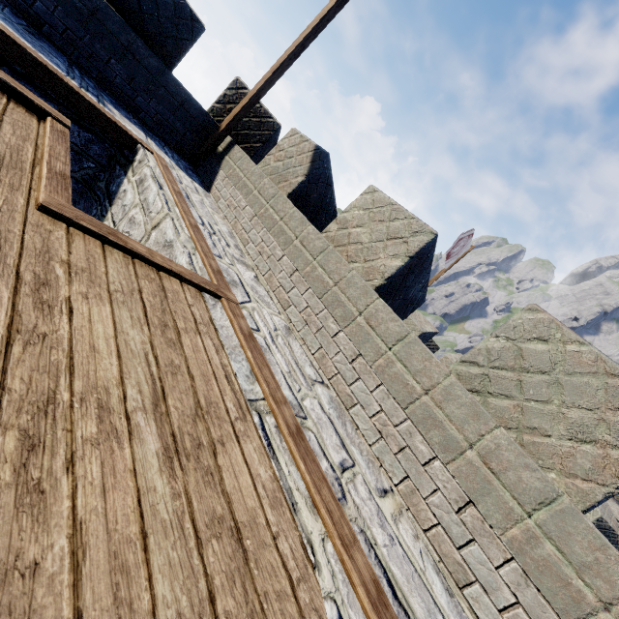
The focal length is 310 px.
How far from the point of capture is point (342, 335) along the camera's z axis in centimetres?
341

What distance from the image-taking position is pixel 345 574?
4.85ft

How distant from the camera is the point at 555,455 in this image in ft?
7.88

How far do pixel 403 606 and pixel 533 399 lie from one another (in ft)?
6.09

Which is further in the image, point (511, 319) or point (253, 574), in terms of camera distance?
point (511, 319)

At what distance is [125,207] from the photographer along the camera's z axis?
13.0 ft

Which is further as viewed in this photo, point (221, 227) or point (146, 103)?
point (146, 103)

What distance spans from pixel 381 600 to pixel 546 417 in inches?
76.6

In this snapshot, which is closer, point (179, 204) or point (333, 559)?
point (333, 559)

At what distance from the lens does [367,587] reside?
1.47m

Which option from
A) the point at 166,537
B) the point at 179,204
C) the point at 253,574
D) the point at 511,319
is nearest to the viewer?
the point at 166,537

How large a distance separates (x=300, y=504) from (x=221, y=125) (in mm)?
6588

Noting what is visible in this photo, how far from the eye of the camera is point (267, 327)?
311cm

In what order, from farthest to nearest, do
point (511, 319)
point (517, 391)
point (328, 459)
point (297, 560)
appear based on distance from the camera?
point (511, 319) > point (517, 391) > point (328, 459) > point (297, 560)

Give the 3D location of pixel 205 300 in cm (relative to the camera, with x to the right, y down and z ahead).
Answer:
(-82, -7, 245)

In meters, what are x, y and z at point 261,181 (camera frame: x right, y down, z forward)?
(-0.80, -2.15, 5.20)

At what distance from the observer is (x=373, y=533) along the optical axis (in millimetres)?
1924

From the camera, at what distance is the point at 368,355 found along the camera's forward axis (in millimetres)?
3166

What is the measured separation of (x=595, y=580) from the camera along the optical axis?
1.91 meters

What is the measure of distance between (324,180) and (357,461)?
14.6 ft

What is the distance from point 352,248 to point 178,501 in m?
3.51

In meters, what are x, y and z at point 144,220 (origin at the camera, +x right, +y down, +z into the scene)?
(-1.88, -1.02, 3.54)

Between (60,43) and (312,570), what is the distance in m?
7.17
